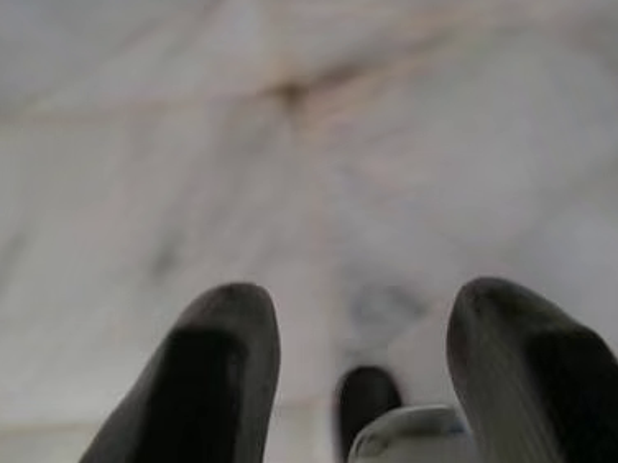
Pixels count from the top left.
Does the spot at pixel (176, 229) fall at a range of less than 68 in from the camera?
Yes
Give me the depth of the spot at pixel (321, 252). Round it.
27 in
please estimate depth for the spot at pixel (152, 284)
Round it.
27 in
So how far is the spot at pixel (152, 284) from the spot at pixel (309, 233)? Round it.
7 in
